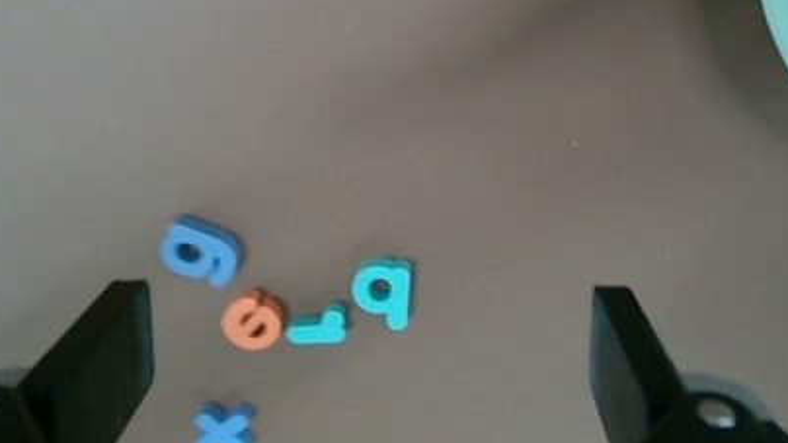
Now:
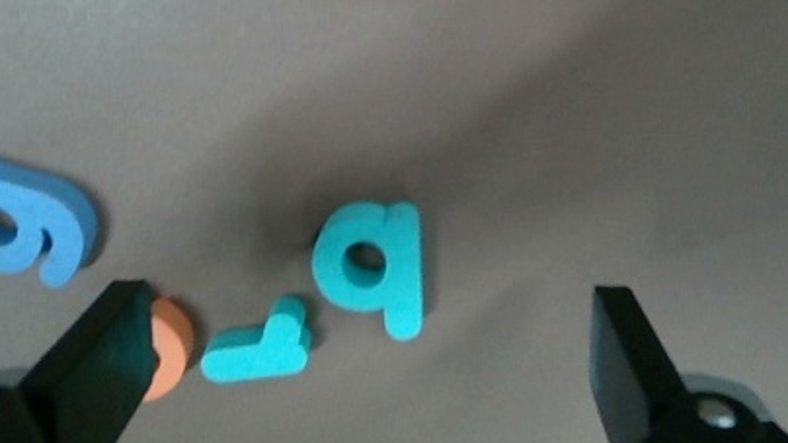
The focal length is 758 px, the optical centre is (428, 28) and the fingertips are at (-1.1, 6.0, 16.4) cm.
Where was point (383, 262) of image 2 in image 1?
[389, 289]
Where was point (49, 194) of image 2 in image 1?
[219, 238]
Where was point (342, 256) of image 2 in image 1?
[368, 285]
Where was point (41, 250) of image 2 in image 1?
[213, 267]
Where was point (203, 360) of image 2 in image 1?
[288, 330]
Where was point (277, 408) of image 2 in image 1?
[324, 360]
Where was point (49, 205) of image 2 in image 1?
[219, 244]
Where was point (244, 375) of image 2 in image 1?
[310, 341]
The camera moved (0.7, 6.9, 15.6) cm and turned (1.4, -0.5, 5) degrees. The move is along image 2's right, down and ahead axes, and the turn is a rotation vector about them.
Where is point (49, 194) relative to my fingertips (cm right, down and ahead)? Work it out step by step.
In image 1: (219, 238)
Lens distortion: small
With the camera's turn undone = (219, 238) rotated by (-1.4, 0.5, -5) degrees = (245, 275)
Shift in x = 245 - 49 = 196 px
Pixels from centre = 245 - 428 = -183 px
Depth = (focal length * move right - pixels from centre * move ahead) / shift = (758 * 0.7 - (-183) * 15.6) / 196 = (530.6 - (-2854.8)) / 196 = 3385.4 / 196 = 17.3 cm
Right of the camera = (x - centre x) * depth / focal length = (49 - 428) * 17.3 / 758 = -8.7 cm
Down from the camera = (y - centre y) * depth / focal length = (194 - 28) * 17.3 / 758 = 3.8 cm
Offset = (right, down, depth) - fingertips = (-8.7, 3.8, 17.3) - (-1.1, 6.0, 16.4) = (-7.6, -2.2, 0.9) cm
Between the fingers? no
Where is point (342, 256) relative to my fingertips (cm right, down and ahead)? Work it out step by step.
In image 1: (368, 285)
Lens distortion: small
With the camera's turn undone = (368, 285) rotated by (-1.4, 0.5, -5) degrees = (398, 310)
Shift in x = 398 - 342 = 56 px
Pixels from centre = 398 - 428 = -30 px
Depth = (focal length * move right - pixels from centre * move ahead) / shift = (758 * 0.7 - (-30) * 15.6) / 56 = (530.6 - (-468)) / 56 = 998.6 / 56 = 17.8 cm
Right of the camera = (x - centre x) * depth / focal length = (342 - 428) * 17.8 / 758 = -2.0 cm
Down from the camera = (y - centre y) * depth / focal length = (256 - 28) * 17.8 / 758 = 5.4 cm
Offset = (right, down, depth) - fingertips = (-2.0, 5.4, 17.8) - (-1.1, 6.0, 16.4) = (-0.9, -0.6, 1.4) cm
Between the fingers? maybe
